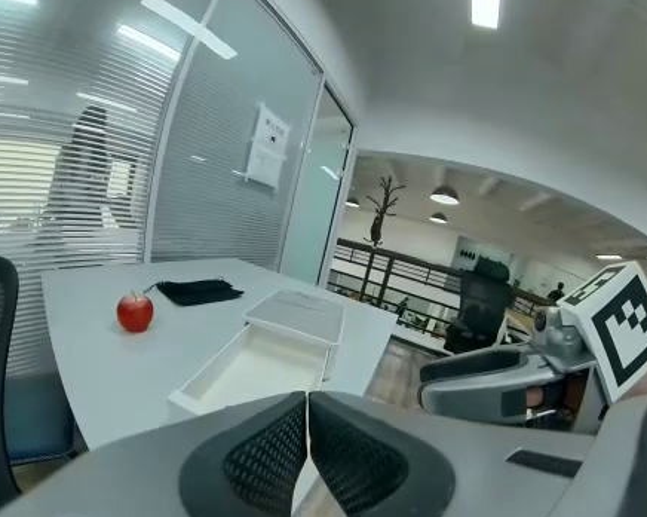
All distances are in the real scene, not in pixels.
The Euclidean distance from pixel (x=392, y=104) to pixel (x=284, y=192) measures 2031 millimeters.
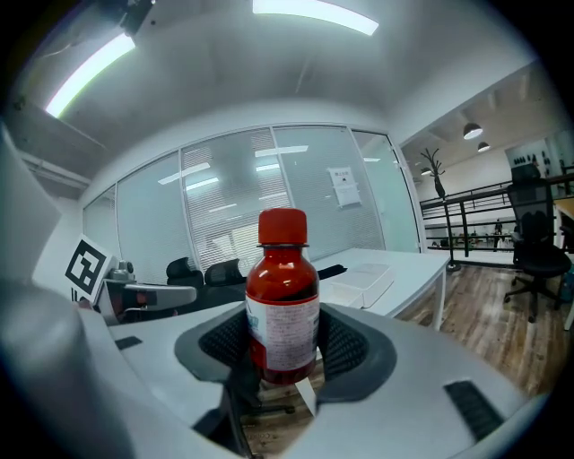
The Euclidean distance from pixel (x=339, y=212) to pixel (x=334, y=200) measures 149 millimeters.
